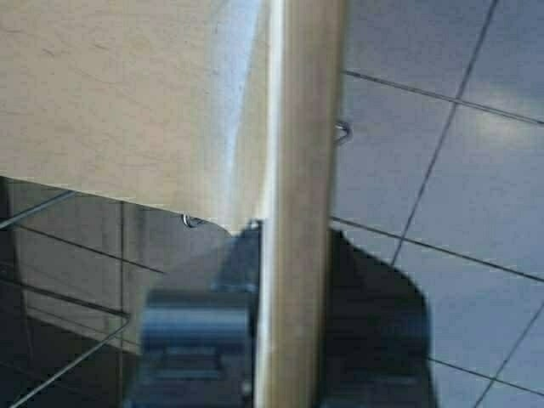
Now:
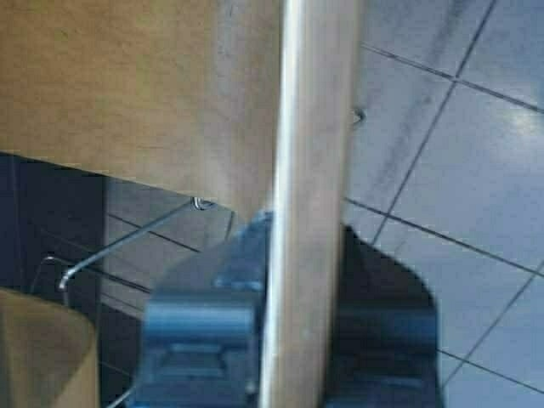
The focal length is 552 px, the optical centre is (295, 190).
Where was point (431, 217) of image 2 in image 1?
[350, 195]
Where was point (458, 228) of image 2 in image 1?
[378, 204]
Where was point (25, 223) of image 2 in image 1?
out of view
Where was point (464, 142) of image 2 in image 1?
[367, 116]
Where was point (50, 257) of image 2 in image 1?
out of view
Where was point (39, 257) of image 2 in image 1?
out of view
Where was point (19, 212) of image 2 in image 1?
out of view
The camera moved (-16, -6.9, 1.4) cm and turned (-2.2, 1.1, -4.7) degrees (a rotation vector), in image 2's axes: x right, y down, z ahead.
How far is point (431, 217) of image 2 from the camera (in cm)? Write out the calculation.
Match in image 1: (350, 195)
Lens distortion: small
Without the rotation = (350, 195) rotated by (2.2, -1.1, 4.7) degrees = (340, 178)
Shift in x = 340 - 431 = -91 px
Pixels from centre = 340 - 295 = 45 px
Depth = (focal length · move right - pixels from centre · move ahead) / shift = (552 · (-16) - 45 · 1.4) / (-91) = (-8832 - 63) / (-91) = -8895 / (-91) = 97.7 cm
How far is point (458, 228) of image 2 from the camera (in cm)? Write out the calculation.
Match in image 1: (378, 204)
Lens distortion: small
Without the rotation = (378, 204) rotated by (2.2, -1.1, 4.7) degrees = (367, 189)
Shift in x = 367 - 458 = -91 px
Pixels from centre = 367 - 295 = 72 px
Depth = (focal length · move right - pixels from centre · move ahead) / shift = (552 · (-16) - 72 · 1.4) / (-91) = (-8832 - 100.8) / (-91) = -8932.8 / (-91) = 98.2 cm
